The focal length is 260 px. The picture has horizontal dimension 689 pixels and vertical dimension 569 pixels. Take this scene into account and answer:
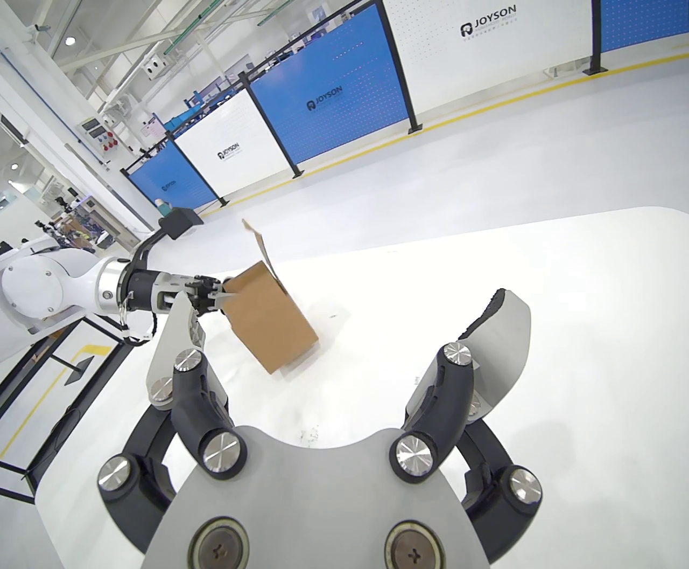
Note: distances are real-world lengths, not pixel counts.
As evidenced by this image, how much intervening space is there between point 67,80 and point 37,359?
12.858 feet

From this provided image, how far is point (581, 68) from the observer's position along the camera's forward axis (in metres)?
1.690

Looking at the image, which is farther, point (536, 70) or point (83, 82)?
point (83, 82)

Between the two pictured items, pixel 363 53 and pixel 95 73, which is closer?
pixel 363 53

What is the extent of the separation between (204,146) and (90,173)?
1.715 meters

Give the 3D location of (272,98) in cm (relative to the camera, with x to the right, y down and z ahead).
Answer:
(-52.6, -169.9, 242.6)

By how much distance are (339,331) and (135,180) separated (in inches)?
175.27

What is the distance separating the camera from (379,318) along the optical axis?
1.188 feet

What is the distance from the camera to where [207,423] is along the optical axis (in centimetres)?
6.6

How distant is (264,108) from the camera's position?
2.505 metres

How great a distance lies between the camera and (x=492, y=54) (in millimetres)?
1767

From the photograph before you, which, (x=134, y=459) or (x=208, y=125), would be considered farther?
(x=208, y=125)

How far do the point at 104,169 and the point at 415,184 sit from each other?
13.343 ft

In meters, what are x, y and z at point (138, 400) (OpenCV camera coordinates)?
(-0.366, 0.242, 0.495)

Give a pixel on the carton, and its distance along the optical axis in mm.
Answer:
(272, 317), 326 mm

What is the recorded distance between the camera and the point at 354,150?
271.2cm

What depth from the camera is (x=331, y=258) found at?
20.31 inches

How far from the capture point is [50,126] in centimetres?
288.0
